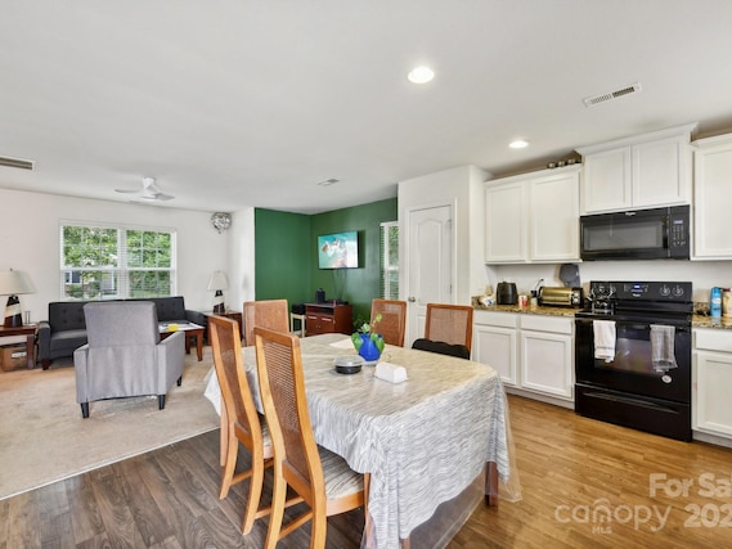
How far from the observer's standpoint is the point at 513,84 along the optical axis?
2156mm

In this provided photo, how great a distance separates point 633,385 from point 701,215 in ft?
4.70

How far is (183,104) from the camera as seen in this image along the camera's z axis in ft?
8.00

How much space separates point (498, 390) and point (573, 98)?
1.97 metres

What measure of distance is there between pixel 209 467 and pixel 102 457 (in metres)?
0.80

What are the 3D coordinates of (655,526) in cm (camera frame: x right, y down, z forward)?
(145, 126, 174)

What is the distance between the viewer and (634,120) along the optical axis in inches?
103

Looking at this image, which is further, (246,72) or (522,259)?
(522,259)

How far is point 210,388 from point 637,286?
3646mm

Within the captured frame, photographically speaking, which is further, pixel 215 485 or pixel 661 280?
pixel 661 280

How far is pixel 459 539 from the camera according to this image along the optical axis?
166 centimetres

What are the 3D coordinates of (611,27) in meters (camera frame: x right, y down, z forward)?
(1.16, -1.16, 1.64)

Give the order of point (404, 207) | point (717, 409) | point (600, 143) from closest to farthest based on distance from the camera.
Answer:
point (717, 409) → point (600, 143) → point (404, 207)

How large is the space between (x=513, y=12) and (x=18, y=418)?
4.63 m

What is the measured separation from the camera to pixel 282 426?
1466 millimetres

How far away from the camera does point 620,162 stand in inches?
119

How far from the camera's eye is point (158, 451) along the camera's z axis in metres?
2.52

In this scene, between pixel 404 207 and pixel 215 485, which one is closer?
pixel 215 485

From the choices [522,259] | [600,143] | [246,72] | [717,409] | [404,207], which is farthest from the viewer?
[404,207]

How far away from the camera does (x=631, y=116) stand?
256 cm

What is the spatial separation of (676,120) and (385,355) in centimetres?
281

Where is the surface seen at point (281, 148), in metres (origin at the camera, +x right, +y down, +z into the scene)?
(-0.79, -1.18, 3.30)

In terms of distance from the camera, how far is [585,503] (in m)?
1.91
